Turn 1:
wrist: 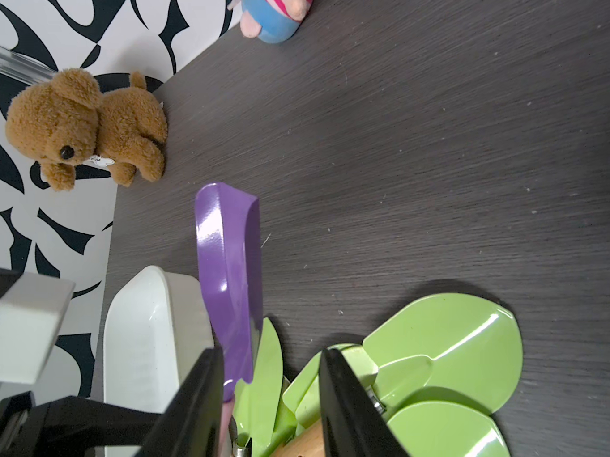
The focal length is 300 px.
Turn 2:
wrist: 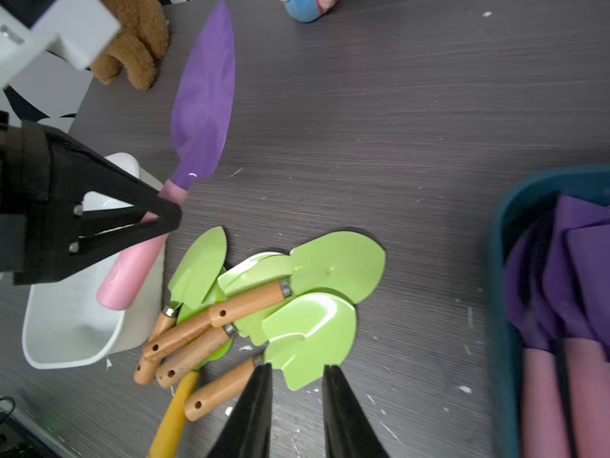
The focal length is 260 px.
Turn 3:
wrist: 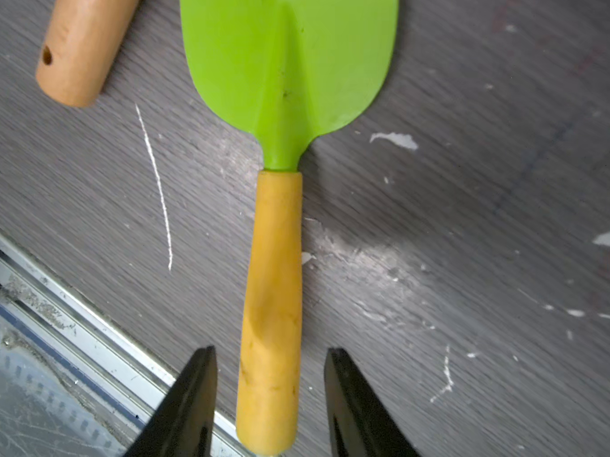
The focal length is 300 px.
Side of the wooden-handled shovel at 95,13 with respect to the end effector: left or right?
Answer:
Left.
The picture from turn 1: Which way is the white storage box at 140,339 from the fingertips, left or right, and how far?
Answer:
7.6 inches to the left.
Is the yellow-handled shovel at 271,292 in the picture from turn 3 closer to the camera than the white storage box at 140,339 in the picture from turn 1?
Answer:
Yes.
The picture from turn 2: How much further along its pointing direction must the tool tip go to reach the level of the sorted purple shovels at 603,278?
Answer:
3.5 inches.
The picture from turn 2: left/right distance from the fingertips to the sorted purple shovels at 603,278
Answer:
8.4 inches to the right.
